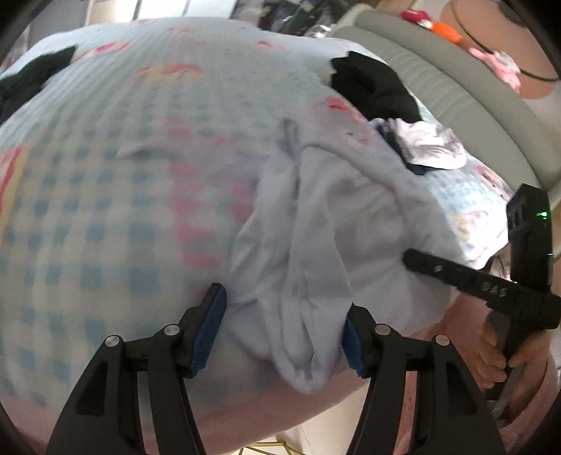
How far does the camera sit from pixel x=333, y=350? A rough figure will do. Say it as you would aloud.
Nine centimetres.
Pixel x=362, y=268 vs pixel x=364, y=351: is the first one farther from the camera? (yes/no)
Yes.
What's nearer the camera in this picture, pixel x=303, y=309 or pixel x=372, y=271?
Pixel x=303, y=309.
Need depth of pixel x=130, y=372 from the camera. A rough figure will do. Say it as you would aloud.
Five centimetres.
